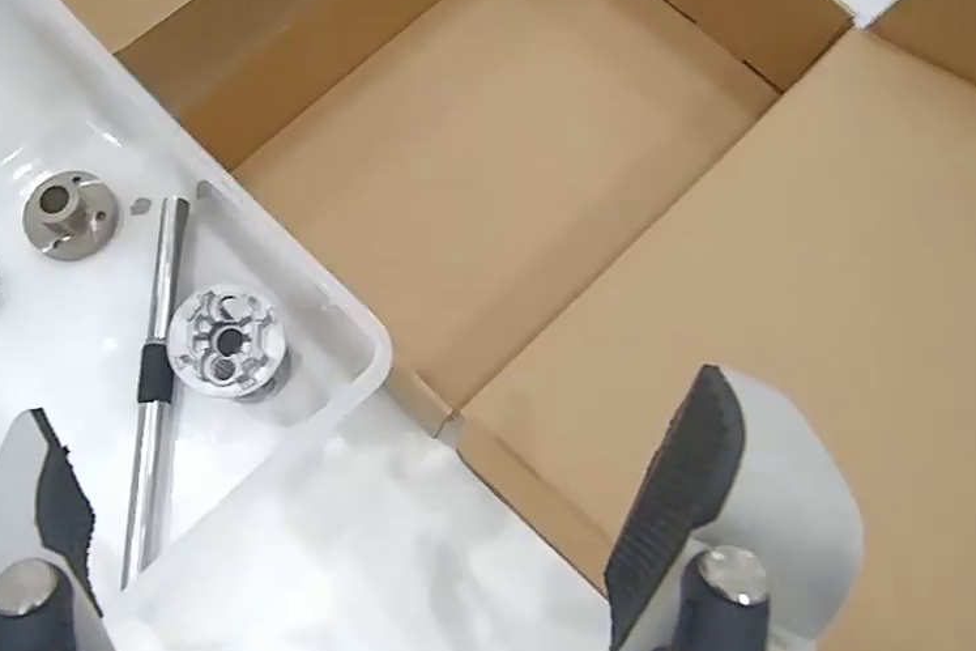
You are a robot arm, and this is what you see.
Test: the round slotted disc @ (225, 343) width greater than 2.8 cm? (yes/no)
yes
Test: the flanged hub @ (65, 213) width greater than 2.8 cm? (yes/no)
yes
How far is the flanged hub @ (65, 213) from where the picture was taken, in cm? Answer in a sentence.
The range from the camera to the flanged hub @ (65, 213) is 35.4 cm.
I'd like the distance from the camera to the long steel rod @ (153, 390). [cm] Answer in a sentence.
Seen from the camera, the long steel rod @ (153, 390) lies at a depth of 34.2 cm.
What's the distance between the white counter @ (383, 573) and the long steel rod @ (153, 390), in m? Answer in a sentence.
The distance from the white counter @ (383, 573) to the long steel rod @ (153, 390) is 0.158 m.
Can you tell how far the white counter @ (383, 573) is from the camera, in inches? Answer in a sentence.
The white counter @ (383, 573) sits 13.2 in from the camera.
